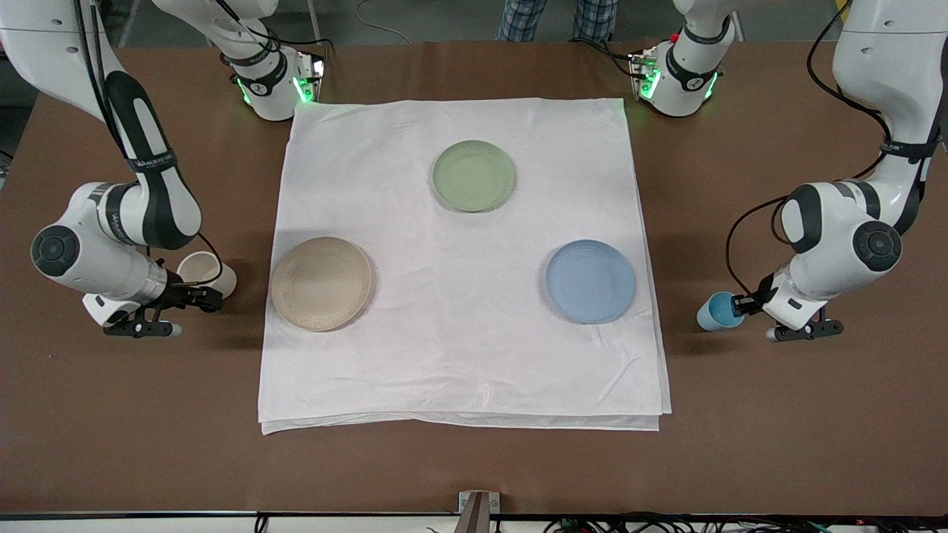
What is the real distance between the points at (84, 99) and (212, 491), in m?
0.767
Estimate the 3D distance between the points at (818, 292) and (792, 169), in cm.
59.2
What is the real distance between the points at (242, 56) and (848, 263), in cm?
123.6
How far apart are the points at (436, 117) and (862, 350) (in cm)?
114.3
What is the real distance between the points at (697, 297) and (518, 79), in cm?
73.7
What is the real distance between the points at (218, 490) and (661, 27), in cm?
267.3
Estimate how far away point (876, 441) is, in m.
0.983
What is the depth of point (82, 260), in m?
0.676
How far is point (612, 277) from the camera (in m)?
1.112
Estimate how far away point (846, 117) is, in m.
1.275
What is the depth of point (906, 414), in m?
1.002
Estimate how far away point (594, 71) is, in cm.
133.7
